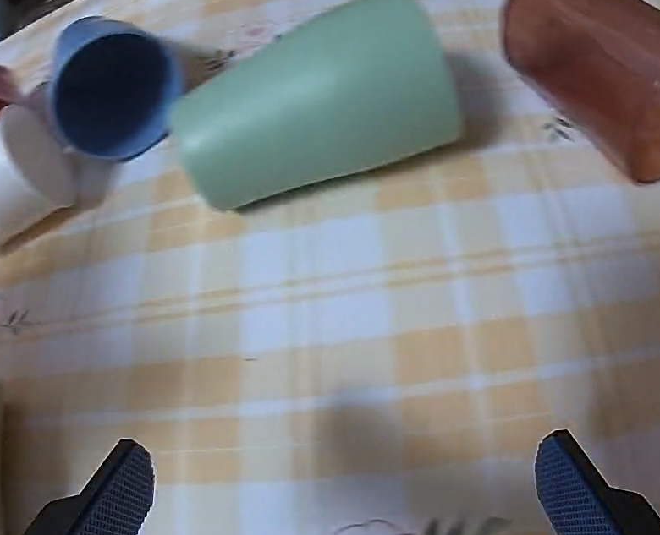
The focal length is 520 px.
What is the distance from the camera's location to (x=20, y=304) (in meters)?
0.232

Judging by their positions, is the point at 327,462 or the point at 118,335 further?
the point at 118,335

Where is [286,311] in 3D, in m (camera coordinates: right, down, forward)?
(-0.017, 0.017, 0.198)

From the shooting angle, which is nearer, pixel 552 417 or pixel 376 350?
pixel 552 417

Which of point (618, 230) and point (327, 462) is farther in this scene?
point (618, 230)

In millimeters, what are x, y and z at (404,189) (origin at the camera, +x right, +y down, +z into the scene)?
(31, -33, 218)

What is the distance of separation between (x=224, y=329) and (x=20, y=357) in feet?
0.356

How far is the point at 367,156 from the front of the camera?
20.0cm

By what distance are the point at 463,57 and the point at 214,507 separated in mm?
245

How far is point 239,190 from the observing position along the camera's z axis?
204 mm

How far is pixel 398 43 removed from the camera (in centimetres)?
17.4

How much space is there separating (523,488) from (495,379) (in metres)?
0.038

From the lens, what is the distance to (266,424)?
0.175m

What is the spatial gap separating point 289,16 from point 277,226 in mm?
177

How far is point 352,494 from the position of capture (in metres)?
0.157

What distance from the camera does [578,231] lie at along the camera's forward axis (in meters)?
0.191

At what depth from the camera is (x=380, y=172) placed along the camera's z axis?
0.226 meters
